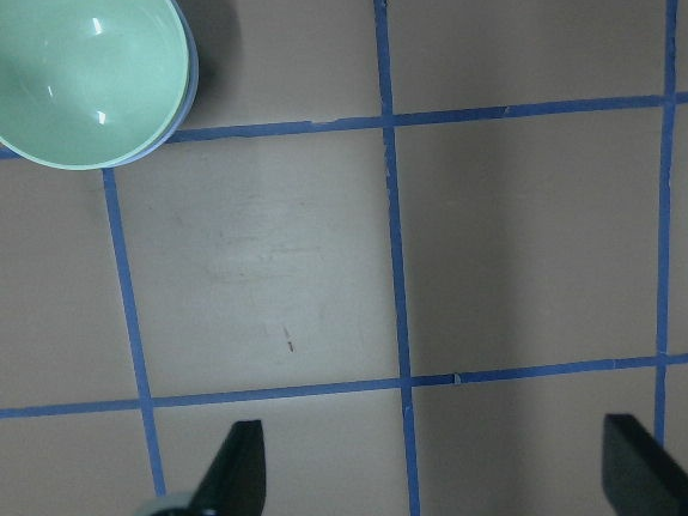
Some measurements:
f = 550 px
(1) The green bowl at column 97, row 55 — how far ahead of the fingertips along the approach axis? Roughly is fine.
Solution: Around 293 millimeters.
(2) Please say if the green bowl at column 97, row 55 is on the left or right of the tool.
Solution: Left.
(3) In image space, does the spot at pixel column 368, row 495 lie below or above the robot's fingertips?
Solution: Below.
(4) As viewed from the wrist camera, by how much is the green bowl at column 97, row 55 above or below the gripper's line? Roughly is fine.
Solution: Up by 163 millimeters.
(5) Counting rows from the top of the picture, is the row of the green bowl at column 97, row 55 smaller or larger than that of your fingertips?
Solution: Smaller.
